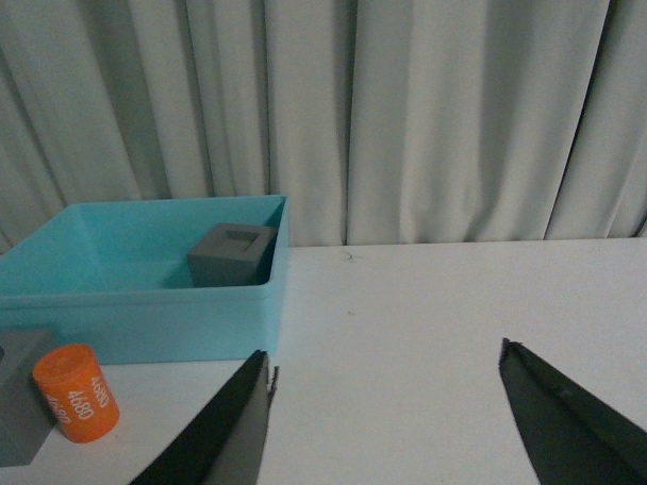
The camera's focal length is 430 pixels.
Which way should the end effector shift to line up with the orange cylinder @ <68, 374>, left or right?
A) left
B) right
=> A
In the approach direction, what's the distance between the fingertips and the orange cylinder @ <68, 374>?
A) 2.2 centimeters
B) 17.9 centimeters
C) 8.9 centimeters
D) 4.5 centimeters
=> B
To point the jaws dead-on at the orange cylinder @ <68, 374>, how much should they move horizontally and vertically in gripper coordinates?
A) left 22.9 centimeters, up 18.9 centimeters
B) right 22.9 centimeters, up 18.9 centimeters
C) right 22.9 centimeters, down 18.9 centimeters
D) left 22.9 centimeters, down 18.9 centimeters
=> D
